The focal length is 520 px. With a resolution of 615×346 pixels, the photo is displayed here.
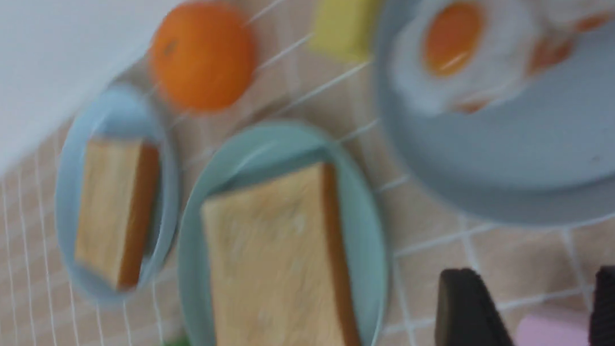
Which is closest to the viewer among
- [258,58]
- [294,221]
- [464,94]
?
[464,94]

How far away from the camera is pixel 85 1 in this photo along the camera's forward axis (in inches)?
16.26

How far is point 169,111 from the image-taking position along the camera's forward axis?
0.456 m

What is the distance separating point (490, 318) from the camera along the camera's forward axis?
0.288ft

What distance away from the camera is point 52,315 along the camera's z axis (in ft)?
1.900

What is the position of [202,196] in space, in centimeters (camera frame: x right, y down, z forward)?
(-8.0, 1.8, 39.7)

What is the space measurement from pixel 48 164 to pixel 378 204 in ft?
1.448

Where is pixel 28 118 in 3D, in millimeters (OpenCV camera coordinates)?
(-295, -58, 564)

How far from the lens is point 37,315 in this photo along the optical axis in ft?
1.976

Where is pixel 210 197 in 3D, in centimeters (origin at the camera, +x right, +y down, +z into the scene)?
(-7.4, 1.9, 39.7)

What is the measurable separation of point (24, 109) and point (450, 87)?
0.456 m

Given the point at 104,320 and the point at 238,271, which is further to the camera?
the point at 104,320

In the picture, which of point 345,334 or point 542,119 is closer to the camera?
point 542,119

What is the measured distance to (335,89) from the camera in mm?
339

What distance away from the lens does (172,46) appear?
36.0cm

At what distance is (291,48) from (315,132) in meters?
0.080

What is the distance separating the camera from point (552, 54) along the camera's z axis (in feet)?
0.809

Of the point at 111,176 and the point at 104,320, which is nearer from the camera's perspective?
the point at 111,176

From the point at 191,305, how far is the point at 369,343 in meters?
0.158

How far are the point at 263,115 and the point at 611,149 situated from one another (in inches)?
9.02

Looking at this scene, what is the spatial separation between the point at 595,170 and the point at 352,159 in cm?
13.9

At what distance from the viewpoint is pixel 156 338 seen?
17.80 inches

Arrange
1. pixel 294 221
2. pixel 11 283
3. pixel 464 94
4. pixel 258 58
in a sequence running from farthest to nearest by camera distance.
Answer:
1. pixel 11 283
2. pixel 258 58
3. pixel 294 221
4. pixel 464 94
